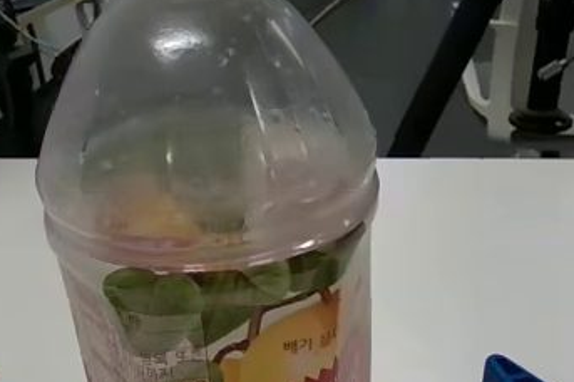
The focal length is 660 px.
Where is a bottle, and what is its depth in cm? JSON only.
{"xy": [208, 196], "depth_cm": 10.6}
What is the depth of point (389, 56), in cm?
353.8
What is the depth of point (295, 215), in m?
0.109
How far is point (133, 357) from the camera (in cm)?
12.2
